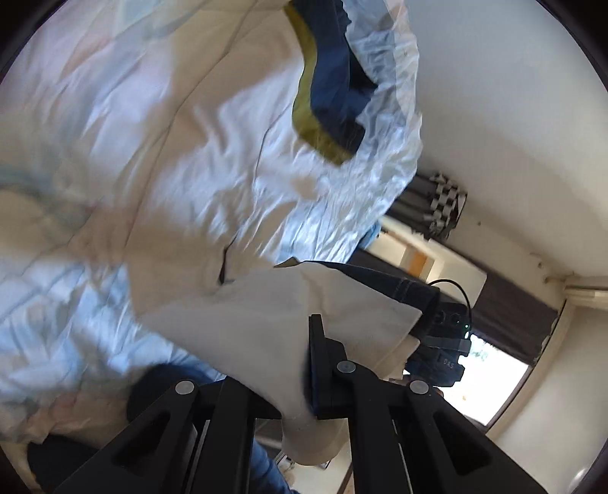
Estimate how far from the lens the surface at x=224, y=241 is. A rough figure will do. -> Approximately 310 millimeters
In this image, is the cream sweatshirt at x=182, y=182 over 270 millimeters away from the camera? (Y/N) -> N
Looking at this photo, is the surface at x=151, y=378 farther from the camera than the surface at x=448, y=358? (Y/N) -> Y
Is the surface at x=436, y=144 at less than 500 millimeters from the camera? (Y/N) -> N
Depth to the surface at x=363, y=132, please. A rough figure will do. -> Approximately 370 millimeters
